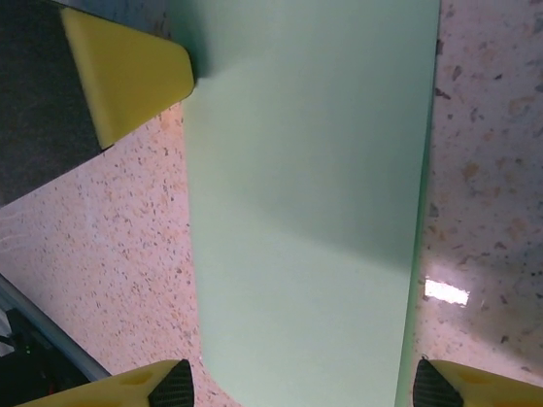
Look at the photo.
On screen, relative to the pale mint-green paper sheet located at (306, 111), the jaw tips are lower.
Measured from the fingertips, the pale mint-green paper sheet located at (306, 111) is 8 centimetres away.
